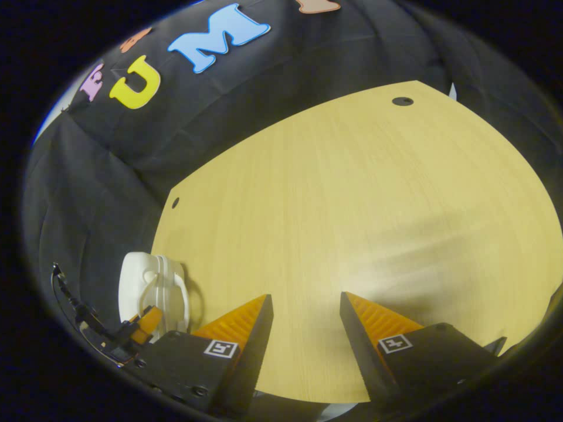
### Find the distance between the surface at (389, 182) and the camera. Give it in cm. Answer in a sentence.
The camera is separated from the surface at (389, 182) by 25 cm.

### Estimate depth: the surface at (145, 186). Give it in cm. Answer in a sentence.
Seen from the camera, the surface at (145, 186) lies at a depth of 97 cm.

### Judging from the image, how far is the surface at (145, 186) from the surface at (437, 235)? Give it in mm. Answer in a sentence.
Taking depth into account, the surface at (145, 186) and the surface at (437, 235) are 1362 mm apart.

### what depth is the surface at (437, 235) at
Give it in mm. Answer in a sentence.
The range from the camera to the surface at (437, 235) is 173 mm.

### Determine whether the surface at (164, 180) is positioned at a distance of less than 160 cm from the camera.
Yes

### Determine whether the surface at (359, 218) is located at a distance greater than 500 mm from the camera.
No

